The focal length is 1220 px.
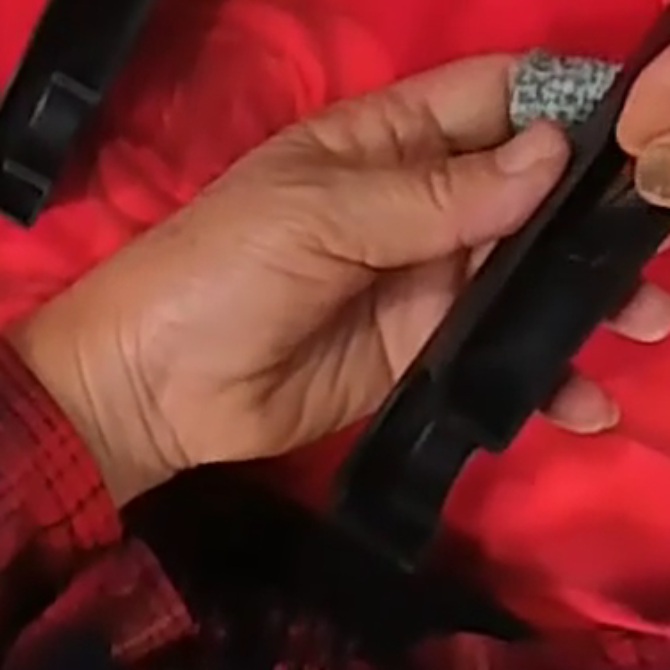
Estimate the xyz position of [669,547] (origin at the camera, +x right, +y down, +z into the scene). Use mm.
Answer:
(94, 60, 366)

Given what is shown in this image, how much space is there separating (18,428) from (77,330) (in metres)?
0.027

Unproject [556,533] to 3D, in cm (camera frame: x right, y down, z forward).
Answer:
(6.3, 5.6, 36.6)

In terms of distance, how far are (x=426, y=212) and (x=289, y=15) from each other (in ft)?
0.267

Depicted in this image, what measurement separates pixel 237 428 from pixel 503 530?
10.0 centimetres

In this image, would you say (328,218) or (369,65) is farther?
(369,65)

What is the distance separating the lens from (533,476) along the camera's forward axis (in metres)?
0.363

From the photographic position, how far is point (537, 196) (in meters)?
0.277

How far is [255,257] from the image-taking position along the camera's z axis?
0.279 meters

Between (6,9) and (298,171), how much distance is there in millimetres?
99

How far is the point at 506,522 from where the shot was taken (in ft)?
1.196

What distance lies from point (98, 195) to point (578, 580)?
0.177 m

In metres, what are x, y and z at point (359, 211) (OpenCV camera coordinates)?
(0.005, -0.028, 0.279)

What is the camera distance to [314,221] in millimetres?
277

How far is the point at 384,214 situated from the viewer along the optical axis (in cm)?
28.0

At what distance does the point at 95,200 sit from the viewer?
0.327 metres

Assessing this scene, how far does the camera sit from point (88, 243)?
0.328 meters

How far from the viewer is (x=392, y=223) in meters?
0.281

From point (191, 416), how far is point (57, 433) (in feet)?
0.108
